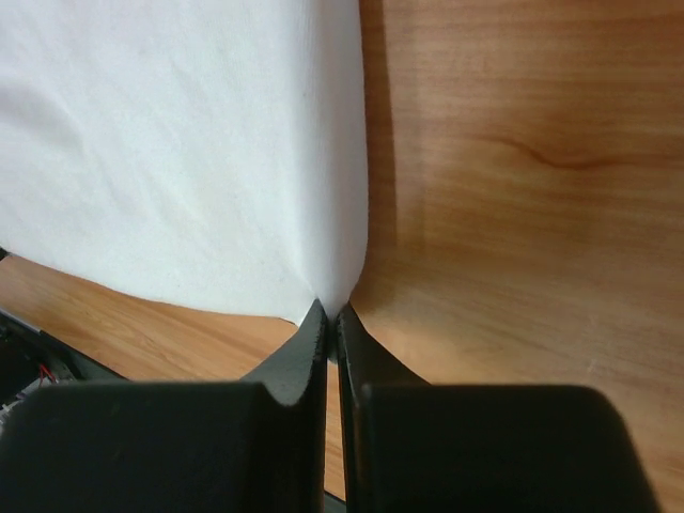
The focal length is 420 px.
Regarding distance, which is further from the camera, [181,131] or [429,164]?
[181,131]

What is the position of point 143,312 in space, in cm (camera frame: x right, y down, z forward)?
(-12.5, 3.8, 26.7)

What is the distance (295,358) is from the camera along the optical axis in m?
0.091

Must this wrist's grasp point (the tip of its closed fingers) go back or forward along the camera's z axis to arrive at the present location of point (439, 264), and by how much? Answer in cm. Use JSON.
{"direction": "back", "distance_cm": 2.3}

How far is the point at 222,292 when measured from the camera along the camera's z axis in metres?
0.183

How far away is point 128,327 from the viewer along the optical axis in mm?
296

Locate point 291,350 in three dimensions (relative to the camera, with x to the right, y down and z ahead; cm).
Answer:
(-1.1, 2.2, 9.7)

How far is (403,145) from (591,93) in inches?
1.73

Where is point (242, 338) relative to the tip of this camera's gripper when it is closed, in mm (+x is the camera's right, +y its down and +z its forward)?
(-49, 23, 67)

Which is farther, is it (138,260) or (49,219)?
(49,219)

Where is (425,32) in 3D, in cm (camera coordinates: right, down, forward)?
(2.0, -5.0, 9.3)

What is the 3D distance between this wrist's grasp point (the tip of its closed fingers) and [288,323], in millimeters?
45

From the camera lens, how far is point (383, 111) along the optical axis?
4.26 inches

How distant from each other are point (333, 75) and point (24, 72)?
15.1cm

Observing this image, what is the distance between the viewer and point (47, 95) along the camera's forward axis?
17.3cm

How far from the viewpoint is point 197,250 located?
0.581 ft

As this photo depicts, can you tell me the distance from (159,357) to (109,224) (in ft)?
0.426

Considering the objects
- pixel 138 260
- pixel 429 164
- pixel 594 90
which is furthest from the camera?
pixel 138 260

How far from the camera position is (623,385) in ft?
0.381

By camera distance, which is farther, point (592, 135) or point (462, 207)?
point (462, 207)

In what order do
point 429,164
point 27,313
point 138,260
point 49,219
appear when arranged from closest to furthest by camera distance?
1. point 429,164
2. point 138,260
3. point 49,219
4. point 27,313

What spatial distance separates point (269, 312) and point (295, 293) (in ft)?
0.074

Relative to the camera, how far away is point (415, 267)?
0.132 m

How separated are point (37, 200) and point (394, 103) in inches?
8.51

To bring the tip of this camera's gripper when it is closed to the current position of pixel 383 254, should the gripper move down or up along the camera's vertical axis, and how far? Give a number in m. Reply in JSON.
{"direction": "up", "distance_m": 0.020}

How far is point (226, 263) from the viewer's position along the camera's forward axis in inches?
6.74

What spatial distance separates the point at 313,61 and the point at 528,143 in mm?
55
